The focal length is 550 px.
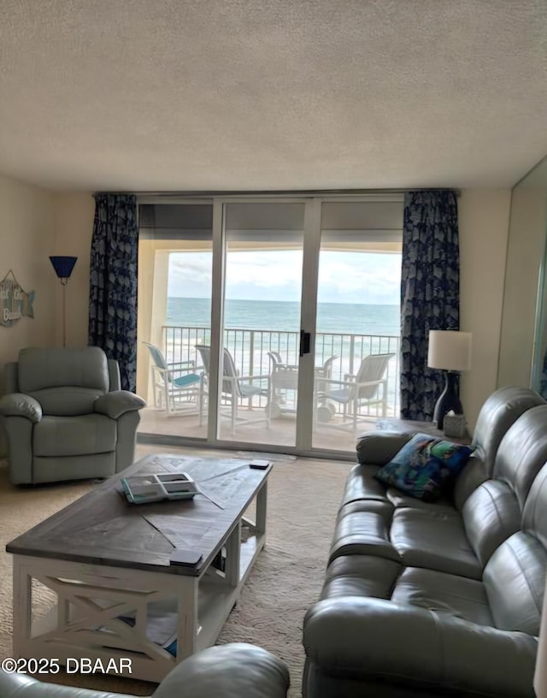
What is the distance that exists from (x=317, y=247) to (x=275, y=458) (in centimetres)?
187

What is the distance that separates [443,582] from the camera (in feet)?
6.06

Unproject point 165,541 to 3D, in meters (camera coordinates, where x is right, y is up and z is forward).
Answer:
(-0.40, -0.71, 2.03)

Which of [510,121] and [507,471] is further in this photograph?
[510,121]

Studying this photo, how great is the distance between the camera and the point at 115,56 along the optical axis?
214 cm

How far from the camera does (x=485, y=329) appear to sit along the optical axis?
176 inches

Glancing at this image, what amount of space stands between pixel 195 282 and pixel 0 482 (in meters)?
2.30

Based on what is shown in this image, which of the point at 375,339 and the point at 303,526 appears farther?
the point at 375,339

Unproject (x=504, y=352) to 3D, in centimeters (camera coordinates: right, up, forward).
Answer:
(182, -3, 429)

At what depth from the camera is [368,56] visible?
6.84 feet

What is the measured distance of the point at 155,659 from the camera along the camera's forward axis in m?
1.94

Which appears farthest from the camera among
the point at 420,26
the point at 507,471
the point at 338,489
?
the point at 338,489

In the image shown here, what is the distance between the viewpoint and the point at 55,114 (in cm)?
284

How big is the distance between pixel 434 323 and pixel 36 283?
3.51 m

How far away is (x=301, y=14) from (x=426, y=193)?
9.38 feet

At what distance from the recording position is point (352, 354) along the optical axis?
16.1ft

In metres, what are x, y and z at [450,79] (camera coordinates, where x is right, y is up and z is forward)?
(0.73, 1.12, 2.26)

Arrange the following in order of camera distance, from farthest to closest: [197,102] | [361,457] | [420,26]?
[361,457], [197,102], [420,26]

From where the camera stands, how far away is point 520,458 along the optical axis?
2088mm

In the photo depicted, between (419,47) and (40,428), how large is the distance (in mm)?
3222

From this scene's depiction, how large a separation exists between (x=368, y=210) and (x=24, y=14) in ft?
10.8

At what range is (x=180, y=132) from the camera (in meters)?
3.08

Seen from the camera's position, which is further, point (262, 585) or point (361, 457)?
point (361, 457)
